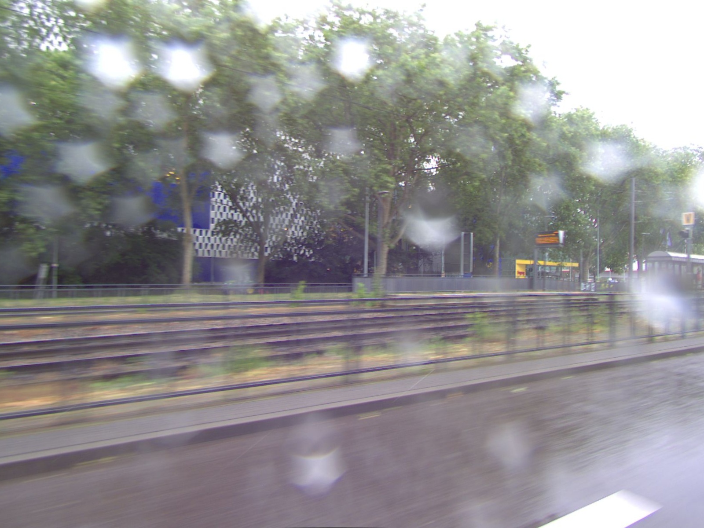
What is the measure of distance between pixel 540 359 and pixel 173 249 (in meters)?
31.9

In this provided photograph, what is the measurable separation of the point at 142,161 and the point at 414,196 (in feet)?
106

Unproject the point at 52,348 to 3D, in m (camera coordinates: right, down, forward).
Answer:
(-6.03, 1.63, 8.50)

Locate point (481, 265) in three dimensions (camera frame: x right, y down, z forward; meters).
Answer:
(18.85, 0.15, 64.24)

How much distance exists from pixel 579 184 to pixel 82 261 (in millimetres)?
40493

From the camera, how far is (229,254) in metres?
53.7

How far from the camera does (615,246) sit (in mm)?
67373

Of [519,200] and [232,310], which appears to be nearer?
[232,310]

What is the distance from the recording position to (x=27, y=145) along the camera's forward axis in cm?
1912

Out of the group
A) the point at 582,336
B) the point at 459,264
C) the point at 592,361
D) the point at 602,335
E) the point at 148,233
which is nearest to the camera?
the point at 592,361

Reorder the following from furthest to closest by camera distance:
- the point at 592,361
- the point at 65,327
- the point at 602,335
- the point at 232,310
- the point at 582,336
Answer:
the point at 232,310
the point at 65,327
the point at 582,336
the point at 602,335
the point at 592,361

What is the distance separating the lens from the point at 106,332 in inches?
404

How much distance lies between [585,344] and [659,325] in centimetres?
445

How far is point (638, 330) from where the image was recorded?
8.92 meters

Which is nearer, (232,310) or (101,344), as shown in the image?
(101,344)

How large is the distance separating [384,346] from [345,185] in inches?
744

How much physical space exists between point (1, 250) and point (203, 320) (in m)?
23.4

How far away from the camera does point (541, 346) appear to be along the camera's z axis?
731 centimetres

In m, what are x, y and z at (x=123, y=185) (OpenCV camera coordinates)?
(-16.22, -5.35, 30.21)

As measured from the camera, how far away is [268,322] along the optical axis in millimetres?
12900

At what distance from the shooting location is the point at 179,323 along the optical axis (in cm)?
1235

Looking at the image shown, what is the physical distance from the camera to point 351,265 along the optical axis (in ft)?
162

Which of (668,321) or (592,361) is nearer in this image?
(592,361)
